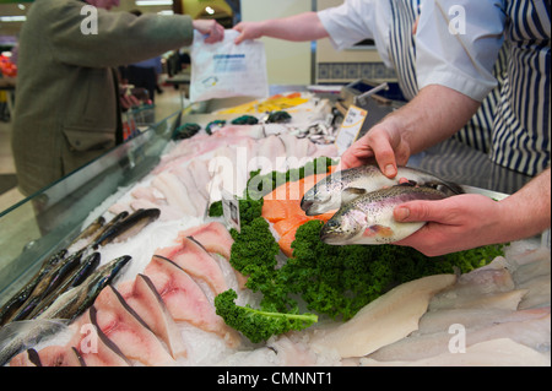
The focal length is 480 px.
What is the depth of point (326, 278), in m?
0.751
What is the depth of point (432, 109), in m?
1.017
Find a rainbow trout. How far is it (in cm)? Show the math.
Location: (363, 185)
Edge pixels: (303, 196), (458, 185)
Size in pixels = √((458 - 303)² + (196 - 185)²) = 155 px
True size ≈ 25.6 cm
Depth = focal length × true size / size in pixels = 480 × 25.6 / 155 = 79.3 cm
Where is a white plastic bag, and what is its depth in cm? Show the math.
Location: (227, 69)
Edge pixels: (191, 69), (265, 69)
Size in pixels = 265 - 191 = 74 px
True size ≈ 25.4 cm
Depth = focal length × true size / size in pixels = 480 × 25.4 / 74 = 164.8 cm
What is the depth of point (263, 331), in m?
0.688
